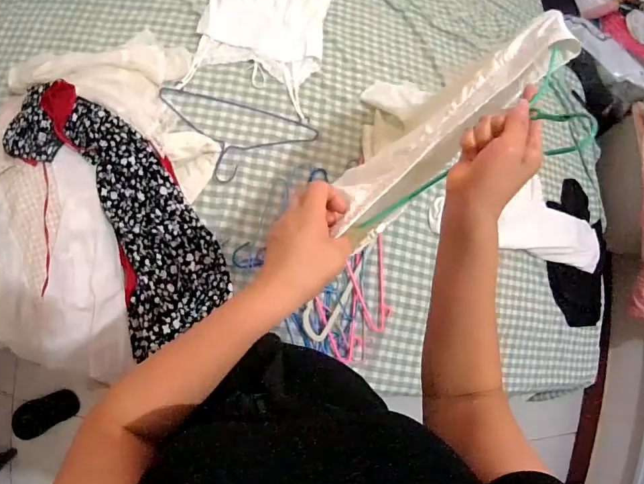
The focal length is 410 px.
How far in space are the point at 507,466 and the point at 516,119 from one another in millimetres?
301

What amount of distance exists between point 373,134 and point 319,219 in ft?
2.145

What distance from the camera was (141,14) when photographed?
87.0cm

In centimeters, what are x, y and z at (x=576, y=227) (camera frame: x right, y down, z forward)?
(75.2, -3.2, 105.2)

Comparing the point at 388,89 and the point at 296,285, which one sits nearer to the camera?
the point at 296,285

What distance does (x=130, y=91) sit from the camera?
0.780 meters

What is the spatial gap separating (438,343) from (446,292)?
54 millimetres

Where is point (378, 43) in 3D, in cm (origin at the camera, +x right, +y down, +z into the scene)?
(17.0, -55.5, 106.8)

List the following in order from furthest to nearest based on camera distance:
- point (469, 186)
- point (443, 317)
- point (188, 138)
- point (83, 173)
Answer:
point (188, 138)
point (83, 173)
point (443, 317)
point (469, 186)

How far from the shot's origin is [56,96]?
680 mm

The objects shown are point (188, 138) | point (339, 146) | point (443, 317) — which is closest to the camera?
point (443, 317)

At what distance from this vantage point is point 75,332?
721mm

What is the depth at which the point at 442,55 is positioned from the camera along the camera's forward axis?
1084 millimetres

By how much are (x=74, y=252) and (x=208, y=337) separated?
1.713 feet

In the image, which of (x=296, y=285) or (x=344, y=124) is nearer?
(x=296, y=285)

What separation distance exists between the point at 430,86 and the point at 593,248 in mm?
702

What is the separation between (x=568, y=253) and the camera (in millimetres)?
1051

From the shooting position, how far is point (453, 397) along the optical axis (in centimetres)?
37.3

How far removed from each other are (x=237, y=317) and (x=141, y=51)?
2.526 ft

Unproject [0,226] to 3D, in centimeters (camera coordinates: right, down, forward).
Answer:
(-65.5, -2.4, 66.0)

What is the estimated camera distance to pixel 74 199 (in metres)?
0.712

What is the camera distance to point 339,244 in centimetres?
38.9
